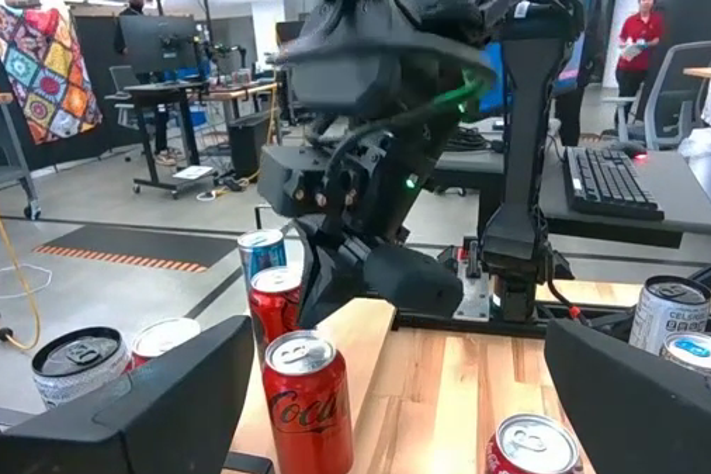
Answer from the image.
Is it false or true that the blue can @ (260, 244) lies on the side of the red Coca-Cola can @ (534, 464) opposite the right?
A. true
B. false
A.
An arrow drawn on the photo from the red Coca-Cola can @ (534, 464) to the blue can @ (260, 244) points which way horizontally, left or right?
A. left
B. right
A.
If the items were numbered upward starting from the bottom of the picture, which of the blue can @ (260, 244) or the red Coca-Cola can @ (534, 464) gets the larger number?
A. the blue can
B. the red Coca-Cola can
A.
